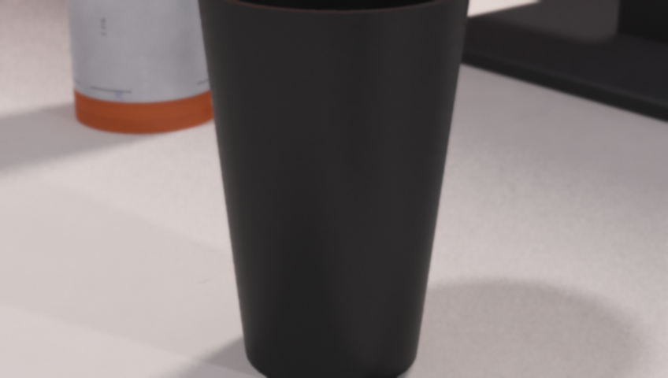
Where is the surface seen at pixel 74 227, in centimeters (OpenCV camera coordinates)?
(-9.5, 1.4, 45.5)

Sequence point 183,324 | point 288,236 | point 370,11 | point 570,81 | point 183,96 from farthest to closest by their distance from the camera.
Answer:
point 570,81
point 183,96
point 183,324
point 288,236
point 370,11

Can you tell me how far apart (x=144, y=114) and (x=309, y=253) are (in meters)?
0.242

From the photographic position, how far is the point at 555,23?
71.3 cm

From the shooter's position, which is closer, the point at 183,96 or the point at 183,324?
the point at 183,324

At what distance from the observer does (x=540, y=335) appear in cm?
37.9

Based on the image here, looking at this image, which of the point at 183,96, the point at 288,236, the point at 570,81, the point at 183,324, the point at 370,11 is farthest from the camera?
the point at 570,81

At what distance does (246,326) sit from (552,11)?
1.446 ft

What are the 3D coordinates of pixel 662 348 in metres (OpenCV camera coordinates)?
(0.099, 0.048, 0.372)

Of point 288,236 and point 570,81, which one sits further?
point 570,81

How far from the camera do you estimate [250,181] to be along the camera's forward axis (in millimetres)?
327

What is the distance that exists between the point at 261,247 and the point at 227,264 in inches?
3.71

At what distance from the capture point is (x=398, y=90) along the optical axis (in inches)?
12.22

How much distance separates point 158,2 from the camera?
0.535m

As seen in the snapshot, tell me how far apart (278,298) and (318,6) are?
89mm

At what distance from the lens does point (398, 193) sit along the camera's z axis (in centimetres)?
32.5

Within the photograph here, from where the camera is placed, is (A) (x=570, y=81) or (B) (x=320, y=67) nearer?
(B) (x=320, y=67)

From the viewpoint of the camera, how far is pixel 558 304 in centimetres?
39.9

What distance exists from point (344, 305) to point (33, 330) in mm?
106

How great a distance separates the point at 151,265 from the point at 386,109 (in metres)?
0.144

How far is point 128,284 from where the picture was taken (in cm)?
41.1

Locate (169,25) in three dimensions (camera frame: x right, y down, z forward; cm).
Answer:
(-7.2, -7.1, 54.0)

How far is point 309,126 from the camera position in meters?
0.311
